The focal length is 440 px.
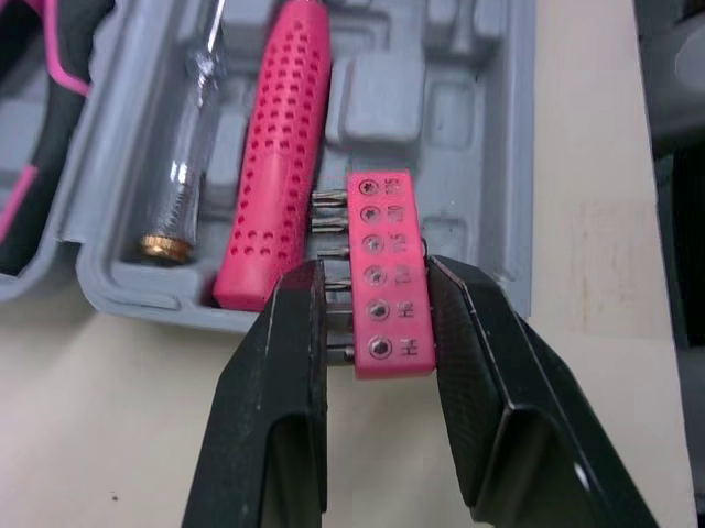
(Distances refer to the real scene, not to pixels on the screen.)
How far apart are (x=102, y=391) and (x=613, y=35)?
21.1 centimetres

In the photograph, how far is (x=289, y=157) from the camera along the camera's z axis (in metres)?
0.124

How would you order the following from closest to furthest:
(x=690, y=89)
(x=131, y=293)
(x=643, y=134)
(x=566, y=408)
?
(x=566, y=408) → (x=131, y=293) → (x=643, y=134) → (x=690, y=89)

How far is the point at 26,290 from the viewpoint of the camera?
12.1 centimetres

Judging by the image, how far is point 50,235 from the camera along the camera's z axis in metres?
0.120

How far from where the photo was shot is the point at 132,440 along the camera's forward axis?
0.127 m

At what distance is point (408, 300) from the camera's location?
0.094 metres

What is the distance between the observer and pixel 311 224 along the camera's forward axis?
0.126m

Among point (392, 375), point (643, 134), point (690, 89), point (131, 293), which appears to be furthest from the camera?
point (690, 89)

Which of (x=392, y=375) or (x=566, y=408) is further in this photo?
(x=392, y=375)

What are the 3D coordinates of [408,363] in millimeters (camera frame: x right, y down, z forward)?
(11, 21, 88)

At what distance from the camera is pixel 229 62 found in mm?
146

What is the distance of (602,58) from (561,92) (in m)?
0.021

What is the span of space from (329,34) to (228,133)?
4.9 cm

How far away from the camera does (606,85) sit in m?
0.150

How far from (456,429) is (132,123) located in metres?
0.121

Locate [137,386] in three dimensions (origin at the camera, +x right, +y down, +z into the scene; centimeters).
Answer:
(-6.5, 3.8, 13.0)

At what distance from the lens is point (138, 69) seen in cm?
13.3

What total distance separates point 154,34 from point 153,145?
0.118ft

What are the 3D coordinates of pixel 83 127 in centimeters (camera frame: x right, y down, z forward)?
(-7.9, -4.0, 12.5)

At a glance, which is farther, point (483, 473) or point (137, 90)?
point (137, 90)

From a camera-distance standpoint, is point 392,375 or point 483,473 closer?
point 483,473

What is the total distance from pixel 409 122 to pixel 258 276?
0.063 meters
